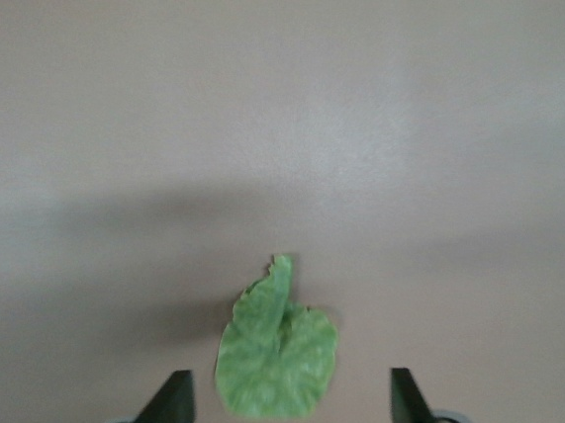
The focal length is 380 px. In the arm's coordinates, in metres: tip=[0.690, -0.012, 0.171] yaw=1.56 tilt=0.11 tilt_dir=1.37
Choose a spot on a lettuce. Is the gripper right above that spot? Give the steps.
Lettuce: pixel (279, 343)
Going straight down, the gripper lands at: (282, 283)
Gap right in the picture ≈ -0.004 m
Gap up in the picture ≈ -0.055 m
Picture right, in the arm's axes = (cos(yaw), sin(yaw)) = (cos(1.56), sin(1.56)) = (0.011, 1.000)
Picture up, in the arm's axes = (-sin(yaw), cos(yaw)) = (-1.000, 0.011)
Move = gap right * picture right + gap up * picture up = -0.004 * (0.011, 1.000) + (-0.055) * (-1.000, 0.011) = (0.055, -0.005) m
New position = tip + move = (0.690, -0.012) + (0.055, -0.005) = (0.745, -0.017) m
Length of the move = sqrt(0.055^2 + (-0.005)^2) = 0.055 m
Lined up (within 0.02 m)? 0.055 >= 0.02, so no
